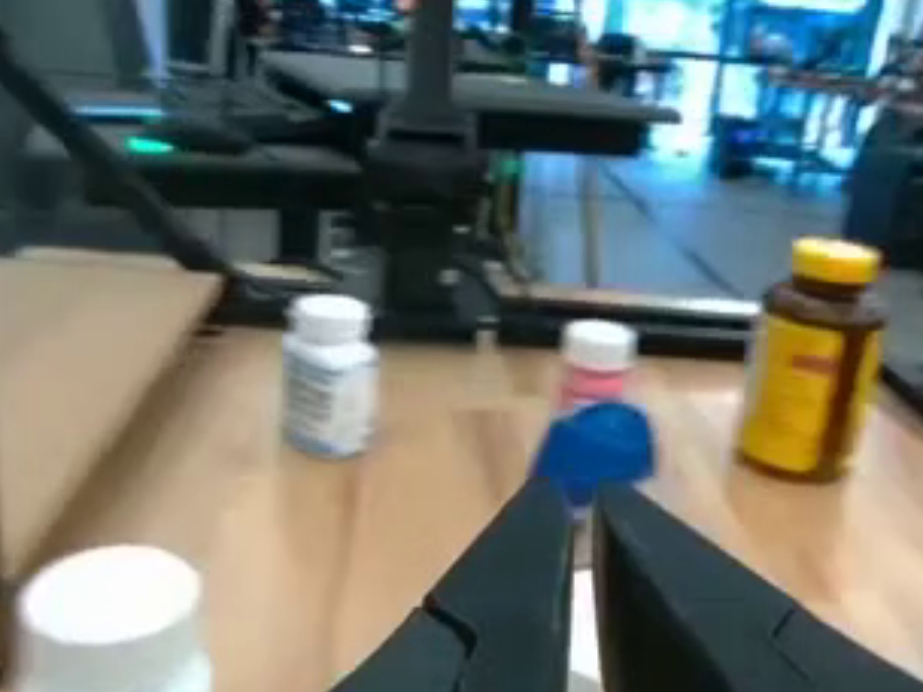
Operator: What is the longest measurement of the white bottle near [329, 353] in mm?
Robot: Approx. 89 mm
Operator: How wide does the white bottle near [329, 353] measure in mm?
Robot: Approx. 48 mm
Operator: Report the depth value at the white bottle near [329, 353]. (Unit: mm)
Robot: Approx. 535 mm
